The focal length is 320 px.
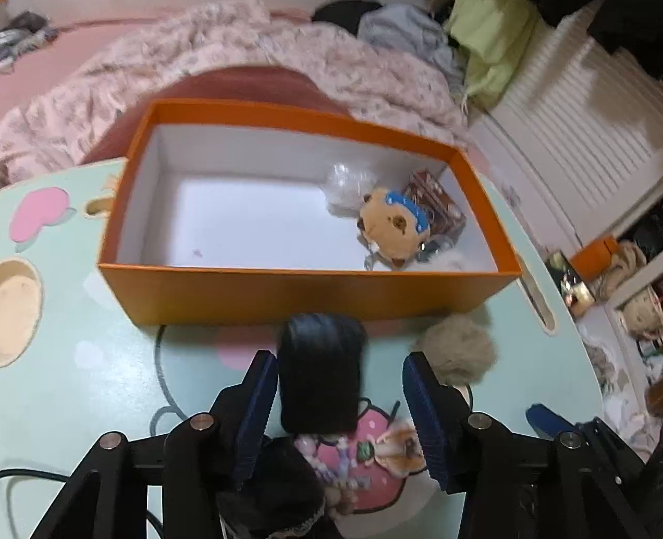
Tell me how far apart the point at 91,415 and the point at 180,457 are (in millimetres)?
130

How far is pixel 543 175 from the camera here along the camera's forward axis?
2.318 ft

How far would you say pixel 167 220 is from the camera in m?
0.21

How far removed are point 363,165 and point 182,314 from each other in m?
0.18

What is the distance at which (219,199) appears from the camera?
0.761 feet

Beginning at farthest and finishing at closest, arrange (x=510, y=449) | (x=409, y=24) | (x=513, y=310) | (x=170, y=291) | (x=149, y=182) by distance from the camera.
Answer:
(x=409, y=24) → (x=513, y=310) → (x=149, y=182) → (x=170, y=291) → (x=510, y=449)

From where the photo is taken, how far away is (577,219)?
64.0 centimetres

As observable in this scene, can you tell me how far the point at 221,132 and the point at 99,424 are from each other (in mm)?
210

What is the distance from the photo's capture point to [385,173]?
0.26 m

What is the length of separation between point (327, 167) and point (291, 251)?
0.255ft

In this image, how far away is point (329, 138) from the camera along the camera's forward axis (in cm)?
22.7

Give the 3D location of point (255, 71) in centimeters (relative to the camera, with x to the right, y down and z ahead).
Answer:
(-8.9, -23.2, 31.1)

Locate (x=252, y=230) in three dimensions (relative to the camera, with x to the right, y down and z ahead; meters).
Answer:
(-0.059, -0.029, 0.228)

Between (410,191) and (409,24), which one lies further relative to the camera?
(409,24)

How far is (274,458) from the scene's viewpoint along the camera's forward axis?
0.14 metres

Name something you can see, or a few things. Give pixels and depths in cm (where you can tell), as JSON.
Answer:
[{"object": "orange box", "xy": [287, 292], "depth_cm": 15.7}, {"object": "black rectangular case", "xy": [319, 372], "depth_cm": 15.0}, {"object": "mint lap table", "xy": [53, 399]}, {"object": "pink floral quilt", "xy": [235, 49]}, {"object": "bear plush", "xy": [394, 227], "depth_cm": 23.5}]

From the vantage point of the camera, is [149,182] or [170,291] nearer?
[170,291]

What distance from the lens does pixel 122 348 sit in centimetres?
15.7
